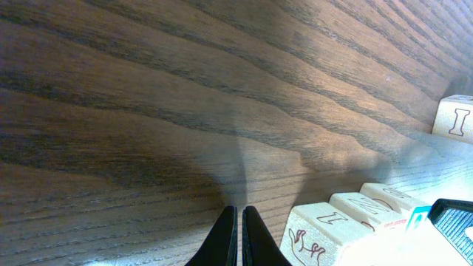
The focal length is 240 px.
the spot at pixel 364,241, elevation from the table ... 30 mm
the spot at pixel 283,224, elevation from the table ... 0 mm
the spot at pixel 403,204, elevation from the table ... 25 mm
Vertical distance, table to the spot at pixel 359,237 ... 29 mm
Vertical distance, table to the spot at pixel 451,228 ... 42 mm
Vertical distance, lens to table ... 72 mm
